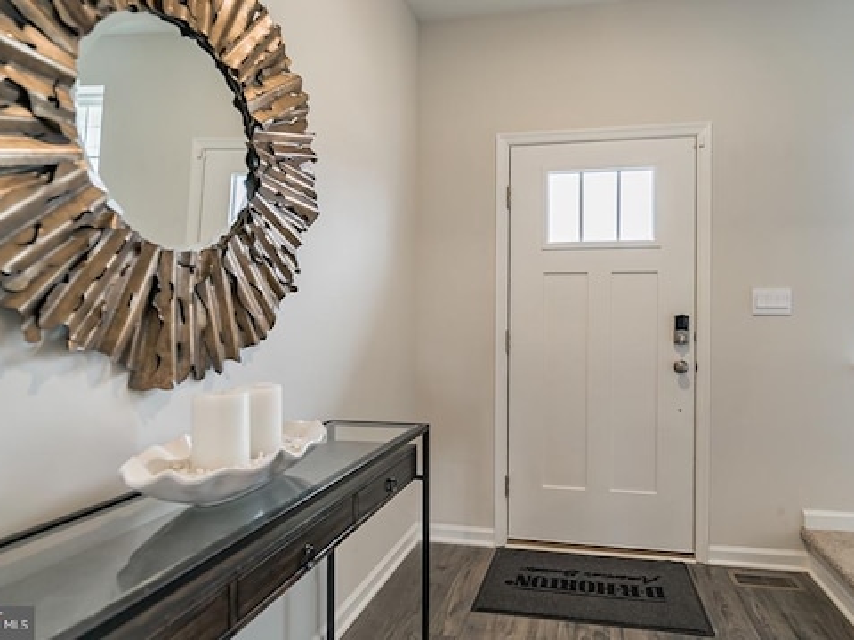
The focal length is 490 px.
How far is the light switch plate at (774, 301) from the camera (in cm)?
234.8
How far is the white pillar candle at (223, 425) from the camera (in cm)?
89.5
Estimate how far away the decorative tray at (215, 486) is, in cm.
86.8
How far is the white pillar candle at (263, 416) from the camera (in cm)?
99.4
